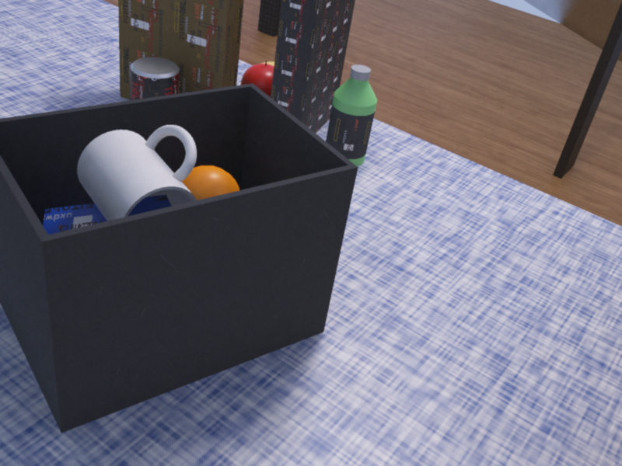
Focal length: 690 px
The distance from the camera to the bottle at pixel 352,116 is 106.6 cm.
The depth of the surface at 127,391 is 65.9 cm.
The distance between the lens and the mug at pixel 133,170 is 61.5 cm.
Of the surface at 504,465 and the surface at 539,349, the shallower in depth is the surface at 504,465.
